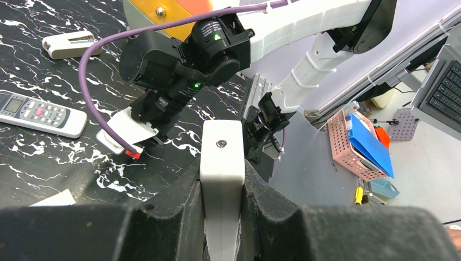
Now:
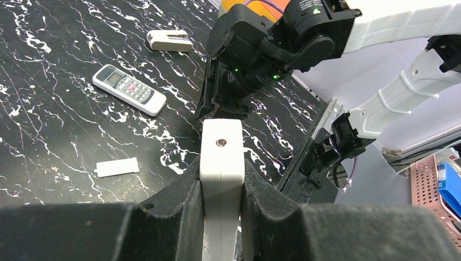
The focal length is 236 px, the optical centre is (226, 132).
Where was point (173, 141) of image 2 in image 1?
[106, 159]
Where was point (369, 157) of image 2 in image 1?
[294, 121]
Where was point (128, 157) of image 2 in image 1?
[58, 192]
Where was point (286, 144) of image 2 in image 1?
hidden
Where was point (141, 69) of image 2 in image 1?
[46, 86]
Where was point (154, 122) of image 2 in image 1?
[79, 143]
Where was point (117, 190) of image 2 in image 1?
hidden
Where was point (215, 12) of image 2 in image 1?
[119, 0]
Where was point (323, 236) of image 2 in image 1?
on the gripper
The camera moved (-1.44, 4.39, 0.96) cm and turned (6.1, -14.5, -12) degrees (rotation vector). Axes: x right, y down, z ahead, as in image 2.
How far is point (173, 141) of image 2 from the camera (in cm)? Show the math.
In image 1: (106, 159)
Lens distortion: small
Without the rotation = (106, 159) rotated by (-6.1, 14.5, 12) degrees = (167, 163)
Disparity in y = 163 - 141 = 22 px
Pixels from centre = 163 - 132 = 31 px
Depth = (focal length * move down - pixels from centre * move ahead) / disparity = (236 * 4.39 - 31 * 0.96) / 22 = (1036.04 - 29.76) / 22 = 1006.28 / 22 = 45.7 cm
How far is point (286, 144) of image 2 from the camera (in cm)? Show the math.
In image 1: hidden, so can't triangulate
Estimated depth ≈ 59.4 cm
